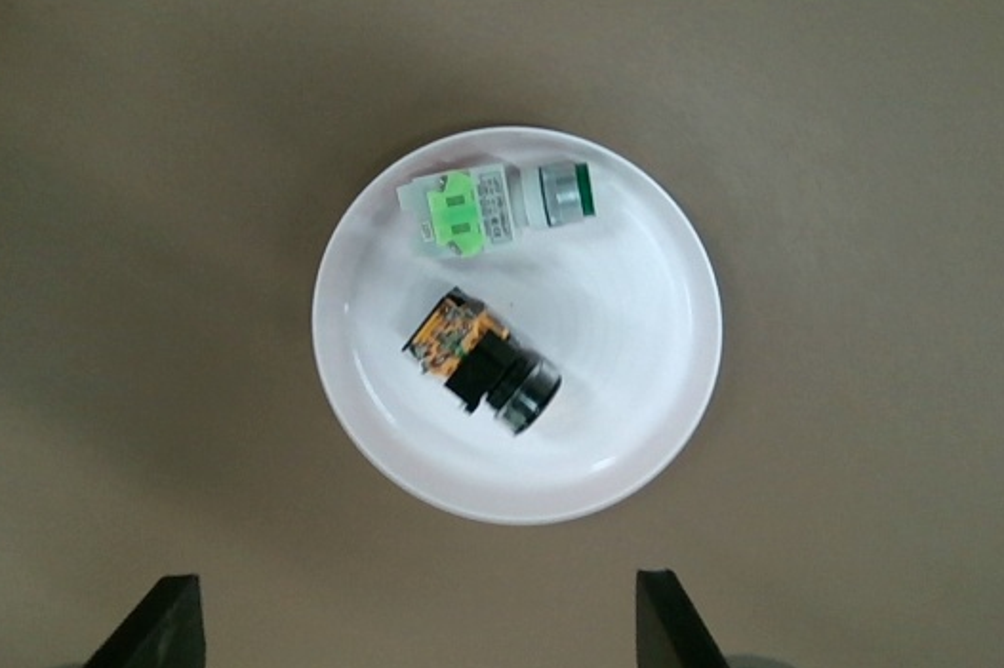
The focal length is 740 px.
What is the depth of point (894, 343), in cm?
32.5
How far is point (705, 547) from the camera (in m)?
0.361
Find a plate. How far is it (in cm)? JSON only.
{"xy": [608, 294], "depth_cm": 33.4}
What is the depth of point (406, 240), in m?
0.338
